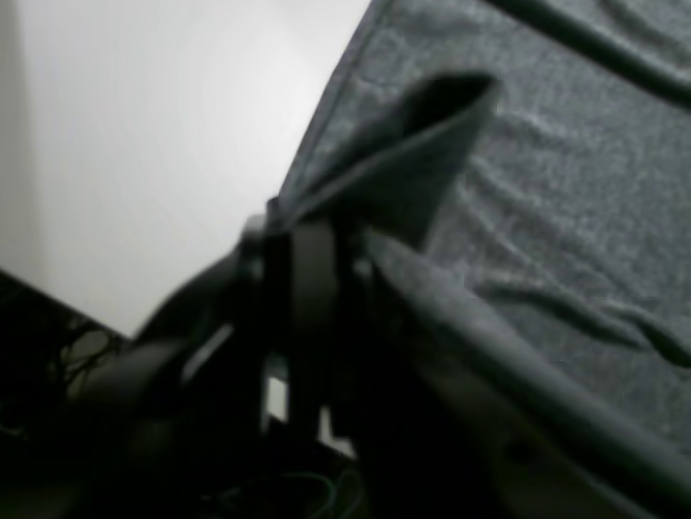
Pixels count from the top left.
Say the depth of the surface at (503, 213). (Unit: m)

0.303

What's the range from the camera to the surface at (685, 356) (m)?

0.340

What depth would a depth sensor at the camera report for the surface at (268, 129) (m)?

0.248

I'd like the distance from the camera to the surface at (554, 80). (Unit: m)

0.335

What's the range from the camera to the surface at (171, 98) (m)?

0.230

